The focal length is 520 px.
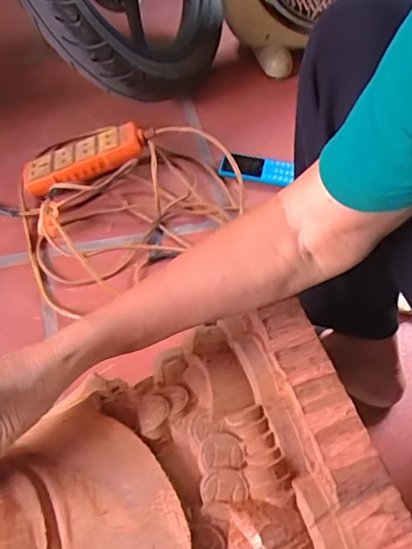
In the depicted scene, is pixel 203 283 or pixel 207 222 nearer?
pixel 203 283

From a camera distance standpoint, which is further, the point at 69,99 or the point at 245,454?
the point at 69,99

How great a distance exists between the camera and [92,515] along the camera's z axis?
0.390 m

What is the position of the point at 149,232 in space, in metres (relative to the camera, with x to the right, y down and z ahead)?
(-0.087, -0.065, 0.791)

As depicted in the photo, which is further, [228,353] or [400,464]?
[400,464]

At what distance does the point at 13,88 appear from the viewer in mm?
994

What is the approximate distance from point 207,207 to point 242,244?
16.14 inches

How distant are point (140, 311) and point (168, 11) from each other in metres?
0.841

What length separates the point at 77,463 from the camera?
41.8 centimetres

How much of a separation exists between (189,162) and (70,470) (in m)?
0.561

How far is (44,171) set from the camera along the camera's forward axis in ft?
2.561

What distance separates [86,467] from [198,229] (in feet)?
1.474

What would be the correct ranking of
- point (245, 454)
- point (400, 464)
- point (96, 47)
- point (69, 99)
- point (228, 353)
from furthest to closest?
point (69, 99)
point (96, 47)
point (400, 464)
point (228, 353)
point (245, 454)

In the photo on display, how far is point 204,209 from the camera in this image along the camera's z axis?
2.641ft

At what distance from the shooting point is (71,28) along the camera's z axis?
0.693 metres

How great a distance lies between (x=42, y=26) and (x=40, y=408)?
54.9cm

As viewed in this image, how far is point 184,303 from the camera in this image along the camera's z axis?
39.8 cm

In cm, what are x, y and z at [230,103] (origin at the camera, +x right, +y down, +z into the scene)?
(4.5, -31.8, 96.0)

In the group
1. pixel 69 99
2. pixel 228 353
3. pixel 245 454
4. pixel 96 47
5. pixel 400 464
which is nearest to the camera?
pixel 245 454

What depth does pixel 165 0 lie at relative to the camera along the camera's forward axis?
3.238 feet

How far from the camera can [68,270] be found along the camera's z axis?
0.735m

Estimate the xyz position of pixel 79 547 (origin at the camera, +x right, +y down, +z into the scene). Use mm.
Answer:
(-92, 198, 379)

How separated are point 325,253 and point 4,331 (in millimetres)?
463
